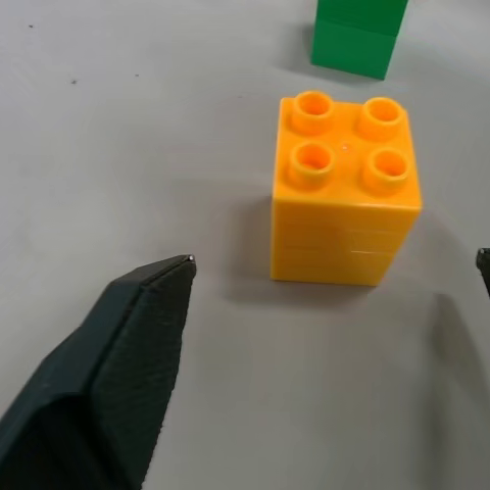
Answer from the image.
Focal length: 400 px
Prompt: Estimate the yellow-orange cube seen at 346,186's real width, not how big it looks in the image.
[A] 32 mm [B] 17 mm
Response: [A] 32 mm

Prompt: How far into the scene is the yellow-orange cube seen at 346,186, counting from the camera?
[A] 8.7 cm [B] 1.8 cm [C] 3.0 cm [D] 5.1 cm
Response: [A] 8.7 cm

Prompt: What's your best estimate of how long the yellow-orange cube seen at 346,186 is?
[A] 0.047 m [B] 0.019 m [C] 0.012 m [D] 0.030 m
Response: [A] 0.047 m

